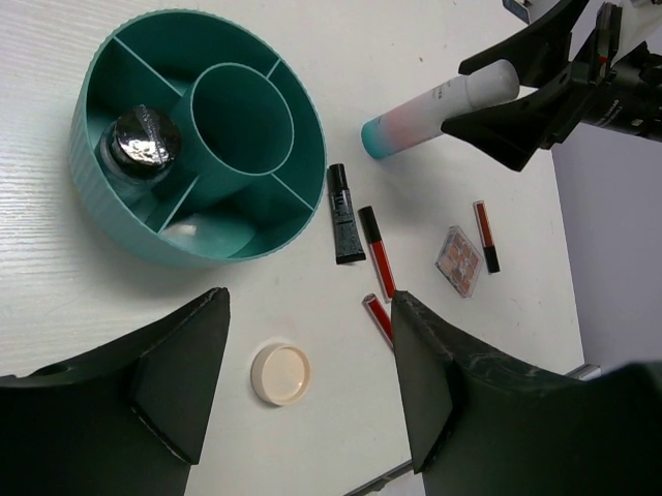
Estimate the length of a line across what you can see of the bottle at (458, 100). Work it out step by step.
Physical span ≈ 16.4 cm
Endpoints: (364, 146), (517, 72)
Span in the image = √((517 − 364)² + (146 − 72)²) = 170 px
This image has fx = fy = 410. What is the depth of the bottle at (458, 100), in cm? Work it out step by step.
Depth = focal length × physical span / span in the image = 410 × 16.4 / 170 = 39.6 cm
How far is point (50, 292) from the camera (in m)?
0.252
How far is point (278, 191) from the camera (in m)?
0.263
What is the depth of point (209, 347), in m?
0.124
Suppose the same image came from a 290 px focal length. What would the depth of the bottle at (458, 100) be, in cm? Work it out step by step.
Depth = focal length × physical span / span in the image = 290 × 16.4 / 170 = 28.0 cm
